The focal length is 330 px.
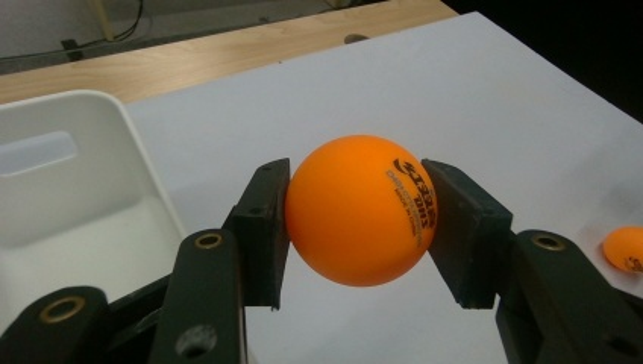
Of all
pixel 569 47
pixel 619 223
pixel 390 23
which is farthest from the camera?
pixel 569 47

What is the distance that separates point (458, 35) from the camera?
1.641 feet

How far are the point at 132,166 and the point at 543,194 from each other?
37.8cm

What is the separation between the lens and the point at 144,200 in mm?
246

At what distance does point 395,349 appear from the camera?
0.223m

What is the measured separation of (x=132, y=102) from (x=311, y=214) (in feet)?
0.961

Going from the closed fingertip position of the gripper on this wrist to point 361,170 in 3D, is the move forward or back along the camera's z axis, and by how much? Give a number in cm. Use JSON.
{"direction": "back", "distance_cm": 2.9}

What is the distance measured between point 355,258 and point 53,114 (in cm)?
18.5

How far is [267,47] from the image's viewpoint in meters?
0.427

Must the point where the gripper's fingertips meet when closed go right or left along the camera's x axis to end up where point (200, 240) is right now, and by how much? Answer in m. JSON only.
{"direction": "left", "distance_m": 0.037}

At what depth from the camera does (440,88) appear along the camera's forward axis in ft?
1.353

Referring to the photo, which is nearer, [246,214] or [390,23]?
[246,214]

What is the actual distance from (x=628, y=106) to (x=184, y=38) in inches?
60.62

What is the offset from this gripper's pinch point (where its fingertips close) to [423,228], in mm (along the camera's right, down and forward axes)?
(16, 5, -29)

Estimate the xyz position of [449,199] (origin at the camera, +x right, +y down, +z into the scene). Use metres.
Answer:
(0.034, 0.005, 0.085)

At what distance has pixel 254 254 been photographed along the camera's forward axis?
0.077 m

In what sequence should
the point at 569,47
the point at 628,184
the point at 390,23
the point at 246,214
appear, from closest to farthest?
the point at 246,214 → the point at 628,184 → the point at 390,23 → the point at 569,47

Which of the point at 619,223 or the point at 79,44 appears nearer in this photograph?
the point at 619,223

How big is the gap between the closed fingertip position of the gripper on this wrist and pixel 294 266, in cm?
14.6

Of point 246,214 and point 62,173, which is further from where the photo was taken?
point 62,173

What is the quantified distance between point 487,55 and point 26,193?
548mm

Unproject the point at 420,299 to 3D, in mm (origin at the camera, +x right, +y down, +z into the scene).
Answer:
(76, 89, 247)

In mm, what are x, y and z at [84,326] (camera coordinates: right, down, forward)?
(-38, 24, 53)

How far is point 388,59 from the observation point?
42.6 cm

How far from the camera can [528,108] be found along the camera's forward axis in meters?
0.425

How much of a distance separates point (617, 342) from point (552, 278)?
0.013m

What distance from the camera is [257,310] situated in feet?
0.725
